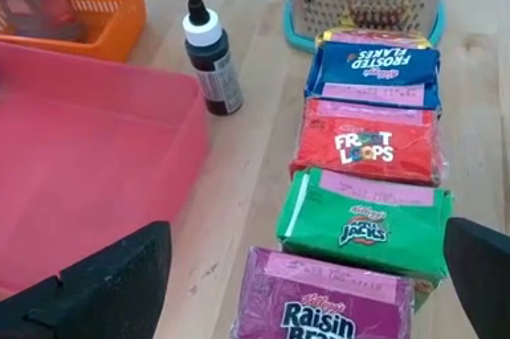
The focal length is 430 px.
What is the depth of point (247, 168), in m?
0.36
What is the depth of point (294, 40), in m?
0.42
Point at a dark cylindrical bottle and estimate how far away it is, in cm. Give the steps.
Location: (207, 43)
Edge pixels: (189, 57), (228, 47)
Apparent size = sqrt((228 - 189)^2 + (57 - 47)^2) = 40 px
True size: about 3.1 cm
Depth = focal length * true size / apparent size = 430 * 3.1 / 40 = 33.3 cm
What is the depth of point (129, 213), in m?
0.34
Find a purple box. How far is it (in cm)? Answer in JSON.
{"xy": [325, 313], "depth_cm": 17.2}
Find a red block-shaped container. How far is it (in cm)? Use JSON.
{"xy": [37, 147], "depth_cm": 39.2}
